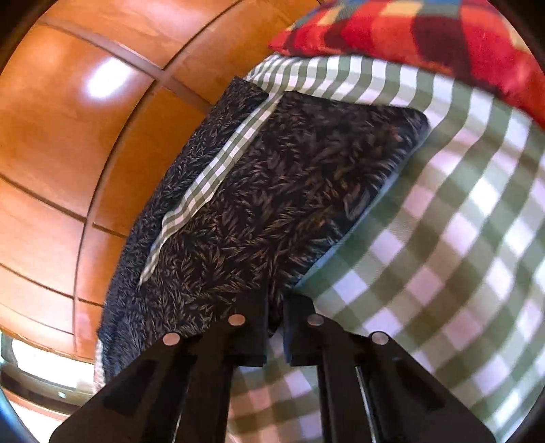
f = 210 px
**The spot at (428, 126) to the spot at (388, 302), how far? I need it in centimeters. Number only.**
10.4

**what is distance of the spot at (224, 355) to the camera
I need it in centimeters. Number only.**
6.0

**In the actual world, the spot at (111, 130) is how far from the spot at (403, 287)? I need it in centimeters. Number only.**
53.2

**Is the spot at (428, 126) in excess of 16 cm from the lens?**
No.

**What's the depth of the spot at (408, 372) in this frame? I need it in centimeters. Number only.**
4.7

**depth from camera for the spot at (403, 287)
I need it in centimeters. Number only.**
7.9

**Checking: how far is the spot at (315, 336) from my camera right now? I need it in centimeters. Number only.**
7.1

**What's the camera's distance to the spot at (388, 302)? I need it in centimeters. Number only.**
8.2

